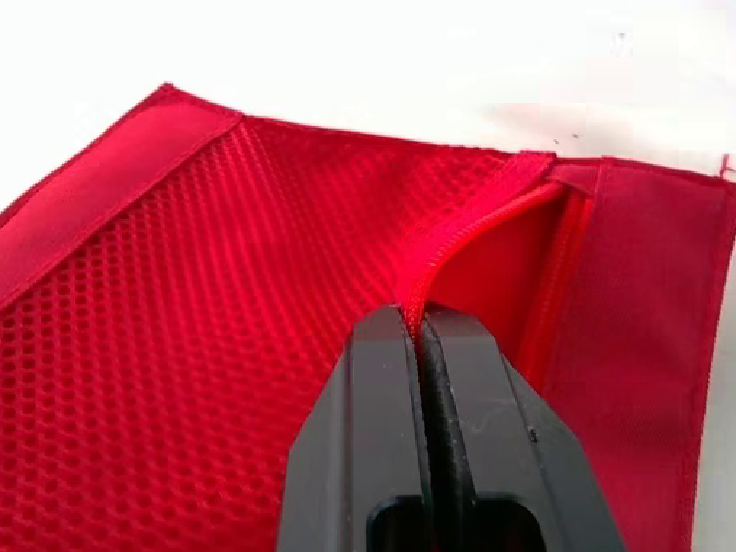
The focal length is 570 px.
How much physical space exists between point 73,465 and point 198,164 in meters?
0.083

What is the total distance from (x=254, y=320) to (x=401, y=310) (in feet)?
0.144

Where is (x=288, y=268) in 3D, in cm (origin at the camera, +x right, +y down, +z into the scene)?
(-1.9, -0.2, 13.4)

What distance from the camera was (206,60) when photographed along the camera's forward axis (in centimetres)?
22.8

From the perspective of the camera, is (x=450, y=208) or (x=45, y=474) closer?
(x=45, y=474)

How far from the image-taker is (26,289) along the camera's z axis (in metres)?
0.130

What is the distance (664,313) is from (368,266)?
0.207 feet

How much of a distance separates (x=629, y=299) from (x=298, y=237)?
75mm

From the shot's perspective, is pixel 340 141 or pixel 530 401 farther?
pixel 340 141

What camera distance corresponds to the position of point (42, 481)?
10.2 cm

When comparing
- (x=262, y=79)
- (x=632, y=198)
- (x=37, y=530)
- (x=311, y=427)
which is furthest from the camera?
(x=262, y=79)

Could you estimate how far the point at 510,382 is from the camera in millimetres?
70

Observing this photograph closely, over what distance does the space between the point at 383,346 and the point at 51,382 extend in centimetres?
7.9

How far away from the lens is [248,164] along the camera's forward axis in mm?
154

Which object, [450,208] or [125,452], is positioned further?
[450,208]

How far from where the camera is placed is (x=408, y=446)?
0.202 ft

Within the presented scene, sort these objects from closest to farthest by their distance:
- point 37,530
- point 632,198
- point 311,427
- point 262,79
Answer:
point 311,427, point 37,530, point 632,198, point 262,79

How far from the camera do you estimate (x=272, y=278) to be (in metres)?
0.133

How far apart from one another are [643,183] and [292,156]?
90mm

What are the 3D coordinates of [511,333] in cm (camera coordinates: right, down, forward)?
(2.8, 1.1, 11.2)

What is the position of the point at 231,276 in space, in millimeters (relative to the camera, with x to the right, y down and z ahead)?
(-32, 0, 133)

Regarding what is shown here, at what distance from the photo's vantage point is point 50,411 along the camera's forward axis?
111 mm

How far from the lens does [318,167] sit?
157mm
